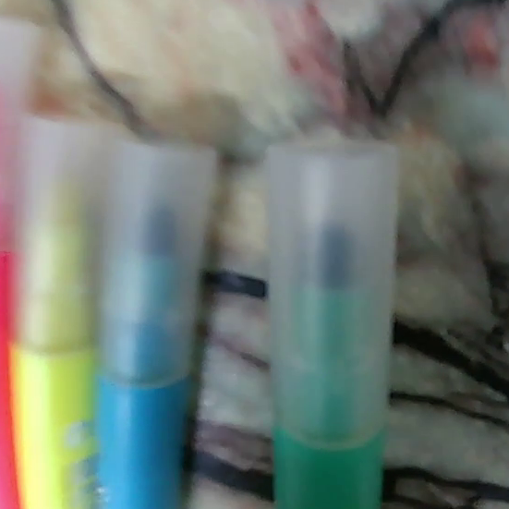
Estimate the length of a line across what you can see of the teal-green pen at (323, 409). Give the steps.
Physical span ≈ 1.4 cm
Endpoints: (275, 409), (386, 409)
Span in pixels = 386 − 275 = 111 px
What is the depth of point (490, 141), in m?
0.09
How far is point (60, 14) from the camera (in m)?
0.09
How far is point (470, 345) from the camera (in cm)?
9.8
